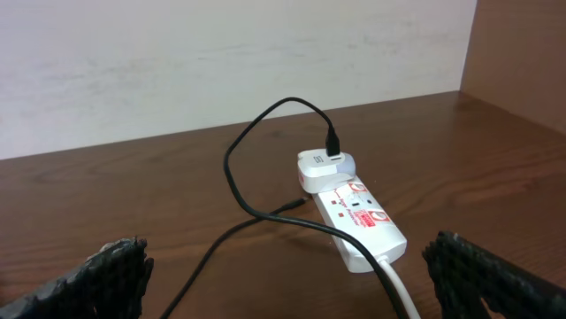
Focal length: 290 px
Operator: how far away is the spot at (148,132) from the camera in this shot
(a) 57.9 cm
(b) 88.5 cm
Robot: (a) 57.9 cm
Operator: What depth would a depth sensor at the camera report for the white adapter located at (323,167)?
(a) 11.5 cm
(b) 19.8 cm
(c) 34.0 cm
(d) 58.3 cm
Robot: (c) 34.0 cm
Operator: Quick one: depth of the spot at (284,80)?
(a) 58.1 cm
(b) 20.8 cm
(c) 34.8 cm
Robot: (a) 58.1 cm
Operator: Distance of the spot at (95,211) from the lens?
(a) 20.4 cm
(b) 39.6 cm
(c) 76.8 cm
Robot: (b) 39.6 cm
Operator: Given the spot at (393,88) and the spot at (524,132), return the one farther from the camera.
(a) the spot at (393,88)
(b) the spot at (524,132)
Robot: (a) the spot at (393,88)
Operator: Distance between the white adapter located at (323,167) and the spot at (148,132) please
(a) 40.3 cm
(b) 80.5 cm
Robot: (a) 40.3 cm
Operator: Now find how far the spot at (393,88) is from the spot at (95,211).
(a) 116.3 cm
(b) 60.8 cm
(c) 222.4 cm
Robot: (b) 60.8 cm
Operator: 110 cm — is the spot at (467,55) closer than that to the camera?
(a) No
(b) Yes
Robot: (b) Yes
